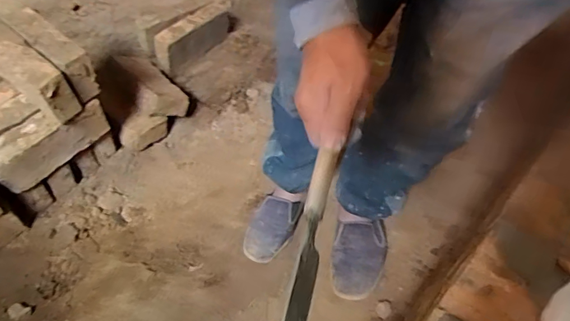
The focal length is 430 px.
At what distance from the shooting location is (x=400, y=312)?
852 mm

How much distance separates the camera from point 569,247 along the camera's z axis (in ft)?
1.874

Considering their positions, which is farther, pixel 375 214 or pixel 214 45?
pixel 214 45

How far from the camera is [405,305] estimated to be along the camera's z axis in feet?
2.840

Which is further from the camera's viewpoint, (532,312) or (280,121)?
(280,121)

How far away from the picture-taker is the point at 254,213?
102.1cm

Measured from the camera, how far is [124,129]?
103.5cm

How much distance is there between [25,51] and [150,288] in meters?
0.533

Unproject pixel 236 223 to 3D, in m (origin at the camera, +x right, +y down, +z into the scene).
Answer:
(-0.118, 0.150, 1.007)

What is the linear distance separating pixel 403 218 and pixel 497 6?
0.592 meters

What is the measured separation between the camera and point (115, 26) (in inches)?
57.48

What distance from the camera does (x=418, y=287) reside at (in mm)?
896

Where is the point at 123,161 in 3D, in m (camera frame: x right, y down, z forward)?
(-0.408, 0.001, 1.039)

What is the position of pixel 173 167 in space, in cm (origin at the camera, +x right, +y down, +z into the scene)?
(-29.2, 1.7, 108.7)

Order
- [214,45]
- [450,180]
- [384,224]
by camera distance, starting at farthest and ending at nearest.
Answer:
[214,45] → [450,180] → [384,224]

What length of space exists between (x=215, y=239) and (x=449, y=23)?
2.226 feet

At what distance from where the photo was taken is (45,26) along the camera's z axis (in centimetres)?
82.3

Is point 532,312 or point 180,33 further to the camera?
point 180,33

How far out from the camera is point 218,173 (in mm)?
1100

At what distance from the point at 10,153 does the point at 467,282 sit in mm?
803

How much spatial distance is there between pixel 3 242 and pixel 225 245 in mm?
503

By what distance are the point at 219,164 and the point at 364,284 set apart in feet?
1.589

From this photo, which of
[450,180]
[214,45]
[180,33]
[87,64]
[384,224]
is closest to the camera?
[87,64]
